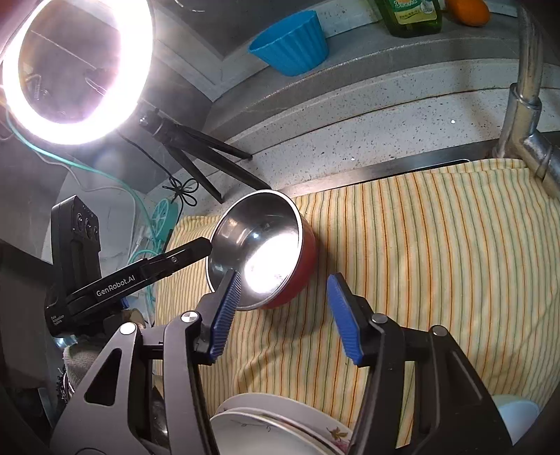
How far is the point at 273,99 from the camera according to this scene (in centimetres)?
28.2

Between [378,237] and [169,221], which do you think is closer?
[378,237]

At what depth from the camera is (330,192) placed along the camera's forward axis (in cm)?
23.3

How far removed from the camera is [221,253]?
21.7 cm

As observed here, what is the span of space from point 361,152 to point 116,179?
64.0 centimetres

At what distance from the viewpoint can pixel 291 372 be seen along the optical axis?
6.76 inches

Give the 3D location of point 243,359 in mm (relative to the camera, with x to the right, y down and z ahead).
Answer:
(-43, 152, 203)

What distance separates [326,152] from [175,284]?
1.067ft

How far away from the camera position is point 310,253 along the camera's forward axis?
0.169 m

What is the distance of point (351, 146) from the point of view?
268 mm

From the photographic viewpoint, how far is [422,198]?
6.41 inches

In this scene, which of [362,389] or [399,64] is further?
[399,64]

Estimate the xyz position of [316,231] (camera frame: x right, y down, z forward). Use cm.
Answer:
(3.5, 0.9, 21.7)

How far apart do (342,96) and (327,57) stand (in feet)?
0.214

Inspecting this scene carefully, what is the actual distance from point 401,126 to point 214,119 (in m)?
0.318

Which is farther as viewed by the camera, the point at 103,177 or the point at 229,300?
the point at 103,177

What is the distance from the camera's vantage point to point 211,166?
0.426 metres

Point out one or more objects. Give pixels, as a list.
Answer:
- ring light (75, 70)
